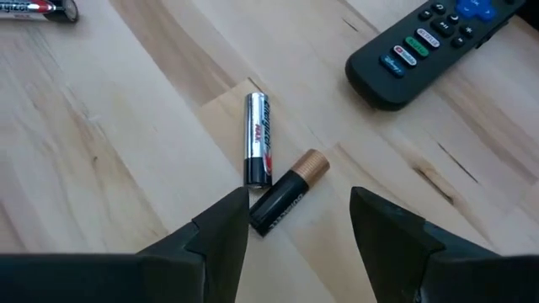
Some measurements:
### Which is farther from the fingertips of the gripper in this image, the black battery at (289, 193) or the silver battery at (258, 137)?
The silver battery.

### Starting from the remote at (424, 51), which way in the image do you go to reach the black battery at (289, 193): up or down?
Down.

### right or left: where does the remote at (424, 51) have to go to get to the black battery at (289, 193)?
Left.

